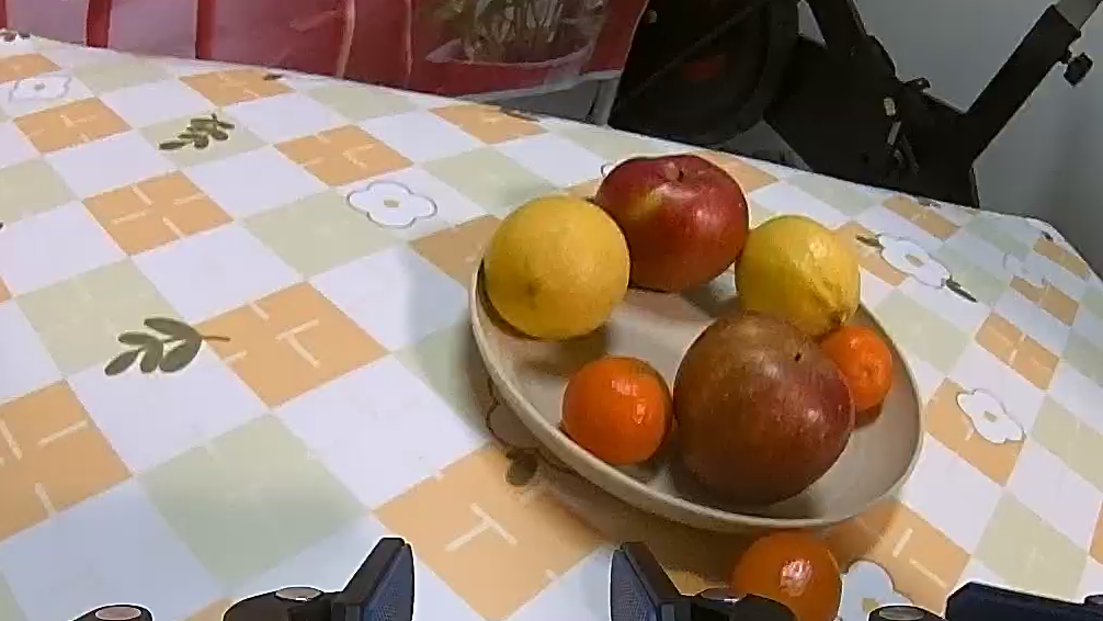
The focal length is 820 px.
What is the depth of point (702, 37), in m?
1.32
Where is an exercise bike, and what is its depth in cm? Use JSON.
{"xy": [721, 56], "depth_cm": 132.8}
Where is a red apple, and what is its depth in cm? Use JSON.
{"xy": [679, 210], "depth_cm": 33.6}
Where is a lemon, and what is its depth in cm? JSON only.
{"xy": [795, 264], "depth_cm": 33.0}
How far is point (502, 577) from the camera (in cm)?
25.0
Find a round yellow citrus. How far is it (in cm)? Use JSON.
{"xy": [557, 255], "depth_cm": 30.1}
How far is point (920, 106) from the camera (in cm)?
98.4
